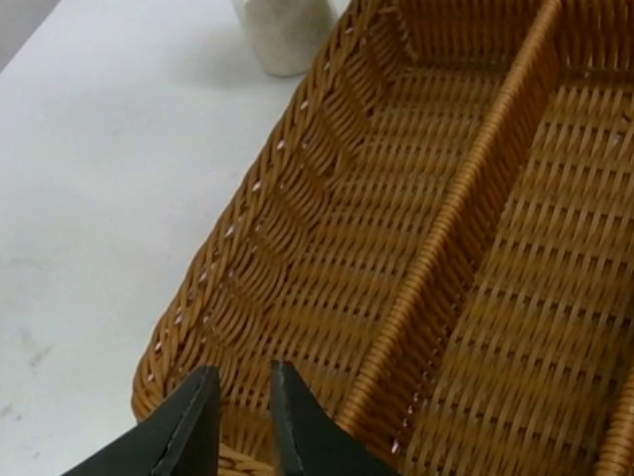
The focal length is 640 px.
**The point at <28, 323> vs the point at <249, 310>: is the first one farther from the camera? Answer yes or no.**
yes

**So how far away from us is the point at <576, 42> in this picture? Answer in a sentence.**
In this image, the depth of the point at <576, 42> is roughly 33.4 centimetres.

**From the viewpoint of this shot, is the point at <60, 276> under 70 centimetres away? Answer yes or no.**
yes

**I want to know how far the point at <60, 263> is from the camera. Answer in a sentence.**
The estimated depth of the point at <60, 263> from the camera is 42.6 centimetres.

